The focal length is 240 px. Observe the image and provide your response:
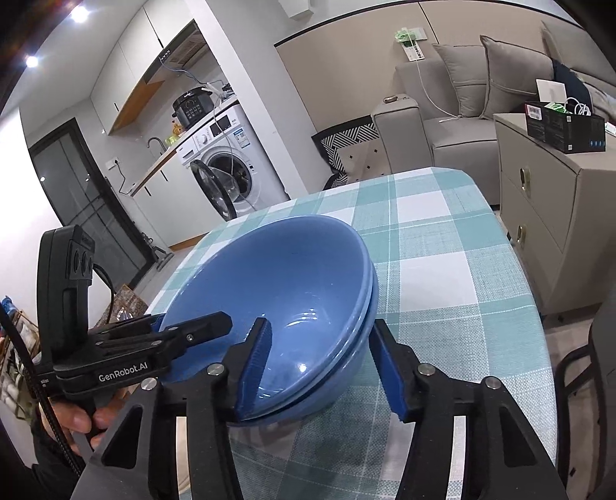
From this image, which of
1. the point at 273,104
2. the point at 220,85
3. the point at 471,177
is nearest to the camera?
the point at 471,177

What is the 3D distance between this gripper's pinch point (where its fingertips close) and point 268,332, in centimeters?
3.2

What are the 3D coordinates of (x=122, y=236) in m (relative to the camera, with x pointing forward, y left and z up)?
(1.854, 2.102, 0.316)

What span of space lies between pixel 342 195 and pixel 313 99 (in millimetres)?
1394

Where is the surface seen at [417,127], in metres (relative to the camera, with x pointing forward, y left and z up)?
(0.703, -0.361, 0.510)

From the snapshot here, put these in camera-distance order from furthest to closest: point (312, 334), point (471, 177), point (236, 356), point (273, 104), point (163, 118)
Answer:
point (163, 118) → point (273, 104) → point (471, 177) → point (312, 334) → point (236, 356)

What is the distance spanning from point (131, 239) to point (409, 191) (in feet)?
8.873

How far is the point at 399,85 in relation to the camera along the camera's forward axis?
112.6 centimetres

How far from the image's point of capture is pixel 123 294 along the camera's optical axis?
4.300 ft

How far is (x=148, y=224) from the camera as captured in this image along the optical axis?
83.37 inches

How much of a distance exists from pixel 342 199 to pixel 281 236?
264 millimetres

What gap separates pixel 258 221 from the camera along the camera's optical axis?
0.534m

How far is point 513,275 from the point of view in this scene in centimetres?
17.5

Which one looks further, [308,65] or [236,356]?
[308,65]

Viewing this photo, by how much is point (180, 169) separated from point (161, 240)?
1170mm

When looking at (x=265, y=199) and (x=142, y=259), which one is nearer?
(x=265, y=199)

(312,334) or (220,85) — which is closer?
(312,334)

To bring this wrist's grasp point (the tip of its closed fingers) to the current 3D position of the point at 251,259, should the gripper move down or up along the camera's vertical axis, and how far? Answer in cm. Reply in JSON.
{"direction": "up", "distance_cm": 4.2}

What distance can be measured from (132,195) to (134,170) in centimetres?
31.1

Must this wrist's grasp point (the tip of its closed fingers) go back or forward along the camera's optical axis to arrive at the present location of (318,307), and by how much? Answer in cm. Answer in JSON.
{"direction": "forward", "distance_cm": 7.2}

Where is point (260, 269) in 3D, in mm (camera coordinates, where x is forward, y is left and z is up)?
(218, 56, -3)

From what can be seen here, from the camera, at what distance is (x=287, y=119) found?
1.200m

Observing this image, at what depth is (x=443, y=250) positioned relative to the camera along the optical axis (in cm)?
24.3

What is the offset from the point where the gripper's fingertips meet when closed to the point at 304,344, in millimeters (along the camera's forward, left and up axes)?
(59, 13, -29)

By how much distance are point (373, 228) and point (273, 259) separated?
172 millimetres

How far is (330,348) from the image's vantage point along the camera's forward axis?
0.095 meters

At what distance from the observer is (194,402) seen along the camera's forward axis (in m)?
0.056
